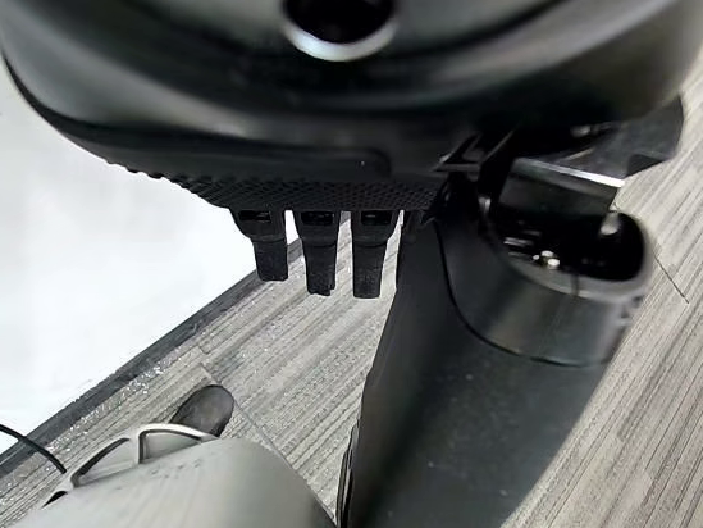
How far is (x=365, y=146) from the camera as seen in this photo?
5.5cm

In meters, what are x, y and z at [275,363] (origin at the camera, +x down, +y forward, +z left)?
(0.157, 0.612, 0.119)

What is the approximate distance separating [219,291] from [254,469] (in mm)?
531

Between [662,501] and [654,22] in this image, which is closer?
[654,22]

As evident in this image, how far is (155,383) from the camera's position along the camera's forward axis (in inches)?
21.83

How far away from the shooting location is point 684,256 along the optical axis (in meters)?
0.980

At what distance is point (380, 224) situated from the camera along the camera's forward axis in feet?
0.366

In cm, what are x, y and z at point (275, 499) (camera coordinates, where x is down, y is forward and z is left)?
(5.7, 9.3, 1.8)

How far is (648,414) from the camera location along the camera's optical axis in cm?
81.0

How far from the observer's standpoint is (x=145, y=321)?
53.4 cm

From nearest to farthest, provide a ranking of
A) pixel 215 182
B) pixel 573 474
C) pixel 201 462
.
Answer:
pixel 215 182 < pixel 201 462 < pixel 573 474

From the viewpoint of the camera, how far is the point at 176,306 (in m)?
0.562

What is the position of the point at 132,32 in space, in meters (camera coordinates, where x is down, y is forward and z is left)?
(-0.027, 0.046, 0.025)

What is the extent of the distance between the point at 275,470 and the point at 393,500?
0.045 m

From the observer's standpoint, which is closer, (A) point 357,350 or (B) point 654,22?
(B) point 654,22

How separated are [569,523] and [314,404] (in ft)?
1.732

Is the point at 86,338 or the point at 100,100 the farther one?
the point at 86,338

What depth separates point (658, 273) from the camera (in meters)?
0.941

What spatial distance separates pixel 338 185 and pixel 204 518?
3.04 inches

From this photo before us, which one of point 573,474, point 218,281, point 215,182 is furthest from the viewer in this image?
point 573,474

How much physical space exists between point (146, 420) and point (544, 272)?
0.618m

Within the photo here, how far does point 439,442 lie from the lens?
0.208ft

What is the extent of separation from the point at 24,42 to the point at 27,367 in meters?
0.540
